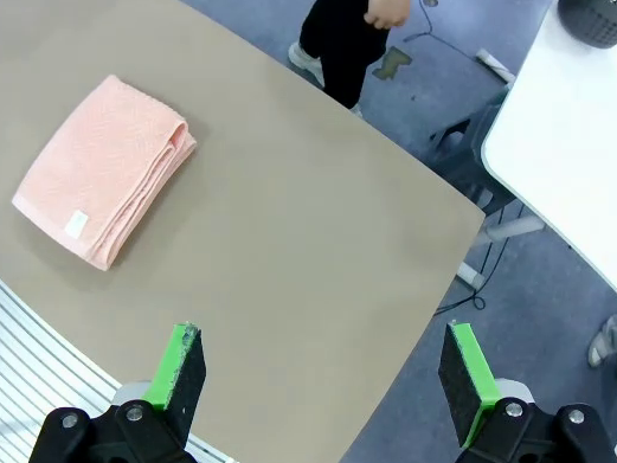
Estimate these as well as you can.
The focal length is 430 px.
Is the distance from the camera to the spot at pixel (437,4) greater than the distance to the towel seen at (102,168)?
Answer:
Yes
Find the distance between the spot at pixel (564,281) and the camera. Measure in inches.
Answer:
About 70.3 inches
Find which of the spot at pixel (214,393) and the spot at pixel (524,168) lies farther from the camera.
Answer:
The spot at pixel (524,168)
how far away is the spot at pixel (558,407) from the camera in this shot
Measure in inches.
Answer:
About 66.3 inches
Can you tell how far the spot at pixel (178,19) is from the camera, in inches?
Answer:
About 28.0 inches
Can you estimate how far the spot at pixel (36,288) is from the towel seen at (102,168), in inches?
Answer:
About 9.1 inches
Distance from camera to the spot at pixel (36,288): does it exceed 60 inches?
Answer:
No
